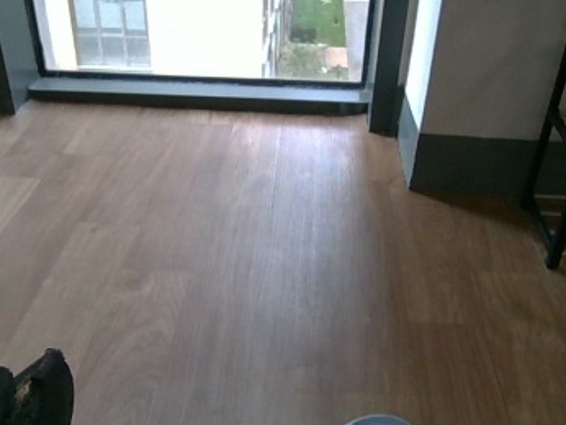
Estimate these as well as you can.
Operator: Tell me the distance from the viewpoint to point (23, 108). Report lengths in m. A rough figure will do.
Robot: About 1.48 meters
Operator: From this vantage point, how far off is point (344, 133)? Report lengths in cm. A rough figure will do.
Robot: About 137 centimeters
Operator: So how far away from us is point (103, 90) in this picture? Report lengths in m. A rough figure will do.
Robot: About 1.52 meters
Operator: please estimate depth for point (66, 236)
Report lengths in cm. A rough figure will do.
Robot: About 100 centimeters
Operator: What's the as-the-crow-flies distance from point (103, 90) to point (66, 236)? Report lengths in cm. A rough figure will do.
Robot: About 62 centimeters
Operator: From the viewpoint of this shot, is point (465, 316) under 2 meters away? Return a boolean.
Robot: True
